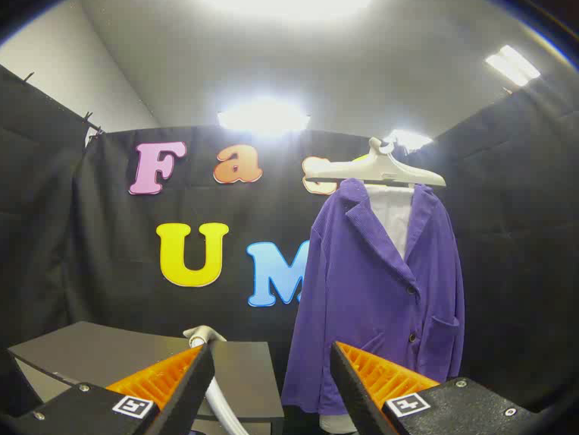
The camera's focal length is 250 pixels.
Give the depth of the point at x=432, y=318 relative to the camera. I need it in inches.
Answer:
It's 17.2in away.
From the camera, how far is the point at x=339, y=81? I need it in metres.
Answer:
Maybe 2.181m.
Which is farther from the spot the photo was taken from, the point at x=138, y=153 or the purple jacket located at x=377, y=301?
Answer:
The point at x=138, y=153 is the more distant one.
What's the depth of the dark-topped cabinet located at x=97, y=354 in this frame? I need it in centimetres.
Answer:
About 29.9cm from the camera.
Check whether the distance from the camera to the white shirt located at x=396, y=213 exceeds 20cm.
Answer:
yes
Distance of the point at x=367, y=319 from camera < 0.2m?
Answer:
no
